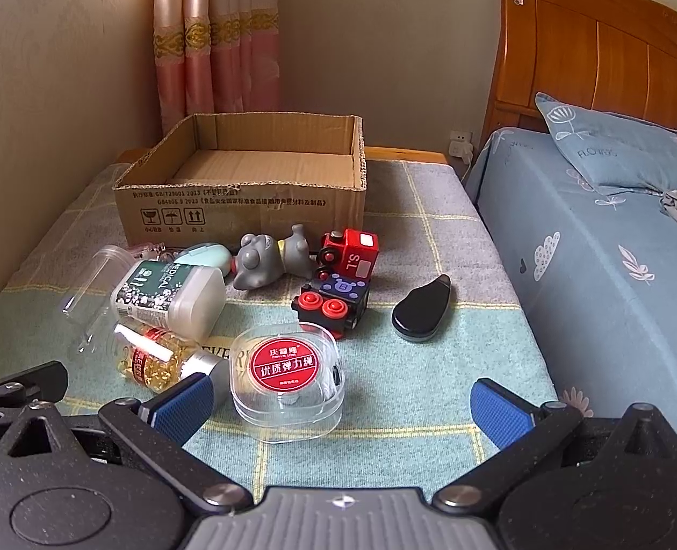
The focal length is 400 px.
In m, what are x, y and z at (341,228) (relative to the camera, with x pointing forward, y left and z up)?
(0.381, -0.003, 0.044)

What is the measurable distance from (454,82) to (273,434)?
1366 mm

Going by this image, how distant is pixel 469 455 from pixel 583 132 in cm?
113.3

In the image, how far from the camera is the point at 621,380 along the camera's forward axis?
0.534 meters

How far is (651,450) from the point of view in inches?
2.51

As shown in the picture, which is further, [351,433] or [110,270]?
[110,270]

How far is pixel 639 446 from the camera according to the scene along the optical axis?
68 millimetres

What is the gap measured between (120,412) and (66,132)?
0.574m

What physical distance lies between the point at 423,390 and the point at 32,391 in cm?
25.4

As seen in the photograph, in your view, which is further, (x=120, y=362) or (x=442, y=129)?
(x=442, y=129)

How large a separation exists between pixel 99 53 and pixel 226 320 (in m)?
0.529

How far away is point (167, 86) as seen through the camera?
0.656m

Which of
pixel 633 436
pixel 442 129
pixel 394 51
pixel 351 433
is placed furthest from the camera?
pixel 442 129

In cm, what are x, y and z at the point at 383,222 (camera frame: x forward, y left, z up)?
(46.2, -5.3, 6.1)

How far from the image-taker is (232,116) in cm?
54.5

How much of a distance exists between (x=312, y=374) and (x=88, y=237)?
34.1 cm

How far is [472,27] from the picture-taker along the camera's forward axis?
1.128 meters

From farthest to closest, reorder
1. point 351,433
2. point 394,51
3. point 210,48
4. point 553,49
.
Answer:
point 394,51 → point 553,49 → point 210,48 → point 351,433

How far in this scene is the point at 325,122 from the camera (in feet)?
1.817

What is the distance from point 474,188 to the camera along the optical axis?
4.231 ft

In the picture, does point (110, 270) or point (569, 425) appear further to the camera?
point (110, 270)

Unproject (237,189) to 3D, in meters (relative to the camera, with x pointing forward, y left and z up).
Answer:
(0.352, 0.092, 0.078)

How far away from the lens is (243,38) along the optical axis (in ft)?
2.651
